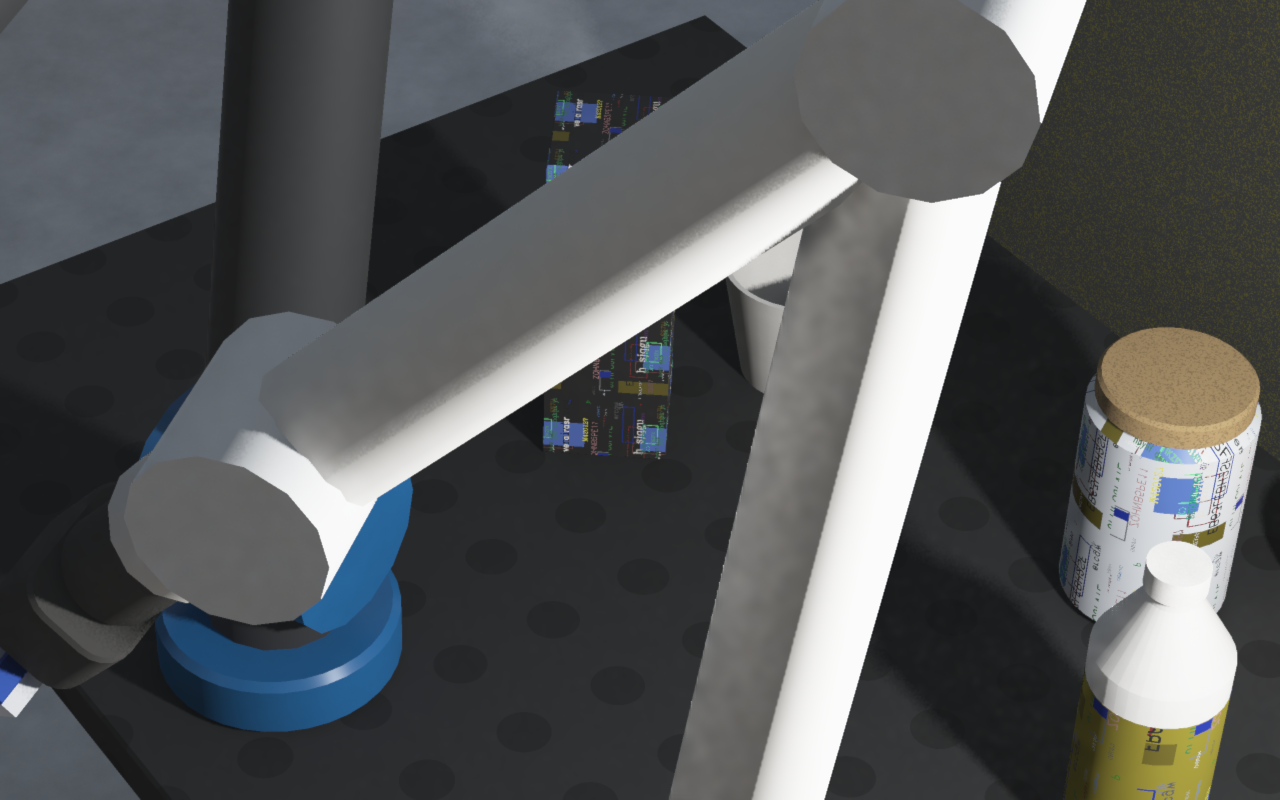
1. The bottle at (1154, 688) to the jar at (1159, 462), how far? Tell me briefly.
Looks like 0.16m.
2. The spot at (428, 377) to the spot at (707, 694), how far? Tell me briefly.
Looks like 0.18m.
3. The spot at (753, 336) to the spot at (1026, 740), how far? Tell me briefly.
Looks like 0.30m.
